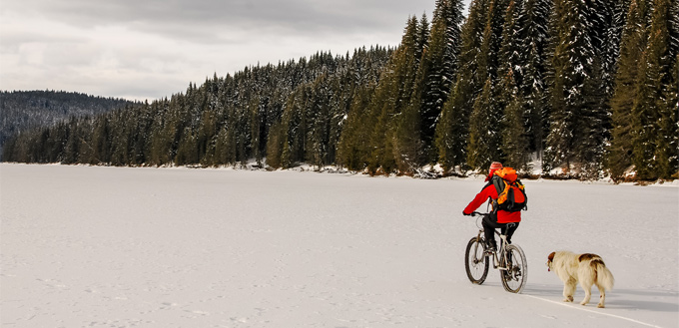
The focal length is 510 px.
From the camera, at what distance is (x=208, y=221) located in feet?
50.0

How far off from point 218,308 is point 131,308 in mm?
1071

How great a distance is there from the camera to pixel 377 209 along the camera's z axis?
19562 millimetres

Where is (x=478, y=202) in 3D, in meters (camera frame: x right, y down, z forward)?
(2.08, 0.58, 7.66)

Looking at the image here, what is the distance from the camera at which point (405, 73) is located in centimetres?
6384

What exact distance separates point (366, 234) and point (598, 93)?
142 ft

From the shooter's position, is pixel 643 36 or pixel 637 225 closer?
pixel 637 225

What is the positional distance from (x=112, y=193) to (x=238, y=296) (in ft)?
74.8

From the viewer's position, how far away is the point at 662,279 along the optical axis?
334 inches

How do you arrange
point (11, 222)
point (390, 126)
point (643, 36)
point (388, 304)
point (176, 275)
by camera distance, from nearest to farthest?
1. point (388, 304)
2. point (176, 275)
3. point (11, 222)
4. point (643, 36)
5. point (390, 126)

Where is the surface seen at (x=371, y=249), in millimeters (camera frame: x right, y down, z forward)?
(696, 1842, 11000)

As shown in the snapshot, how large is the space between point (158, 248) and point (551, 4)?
5870 cm

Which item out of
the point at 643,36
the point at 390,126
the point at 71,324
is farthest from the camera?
the point at 390,126

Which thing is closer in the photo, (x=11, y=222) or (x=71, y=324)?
(x=71, y=324)

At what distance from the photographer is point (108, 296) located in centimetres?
695

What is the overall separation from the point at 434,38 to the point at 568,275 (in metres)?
56.9

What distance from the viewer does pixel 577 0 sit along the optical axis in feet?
164

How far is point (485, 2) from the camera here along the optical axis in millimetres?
59625

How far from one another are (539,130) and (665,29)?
13.9 m

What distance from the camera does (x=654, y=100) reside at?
1599 inches

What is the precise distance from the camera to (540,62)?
180 feet

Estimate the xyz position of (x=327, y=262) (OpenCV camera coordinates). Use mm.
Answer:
(-232, 1837, 9531)

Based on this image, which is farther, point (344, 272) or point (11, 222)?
point (11, 222)
